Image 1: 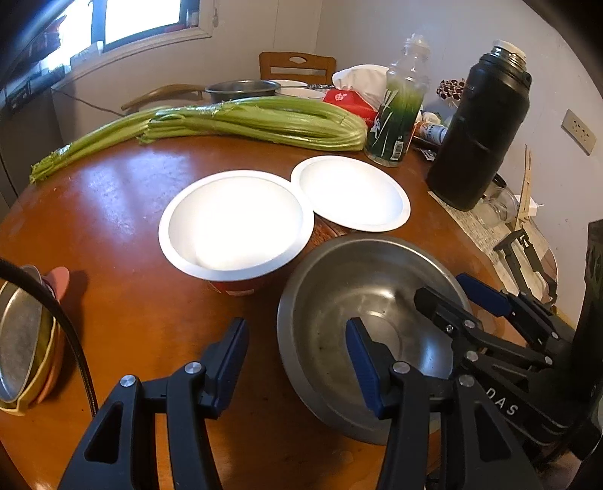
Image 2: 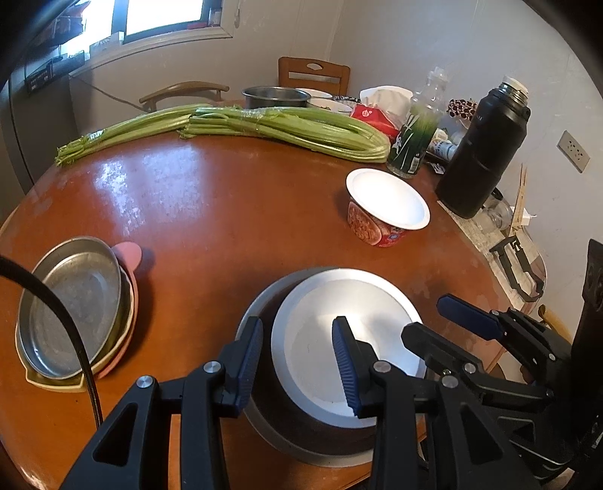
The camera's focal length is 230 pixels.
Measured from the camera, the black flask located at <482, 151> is 259mm away.
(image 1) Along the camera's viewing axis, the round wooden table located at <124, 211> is 215mm out.
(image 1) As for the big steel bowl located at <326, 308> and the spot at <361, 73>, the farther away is the spot at <361, 73>.
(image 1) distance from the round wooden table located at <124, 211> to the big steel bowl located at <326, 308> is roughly 254mm
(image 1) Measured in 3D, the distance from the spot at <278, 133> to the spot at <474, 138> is 293mm.
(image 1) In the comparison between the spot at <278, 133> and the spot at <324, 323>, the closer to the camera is the spot at <324, 323>.
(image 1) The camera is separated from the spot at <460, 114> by 215mm.
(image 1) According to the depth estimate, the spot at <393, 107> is 259mm from the camera.
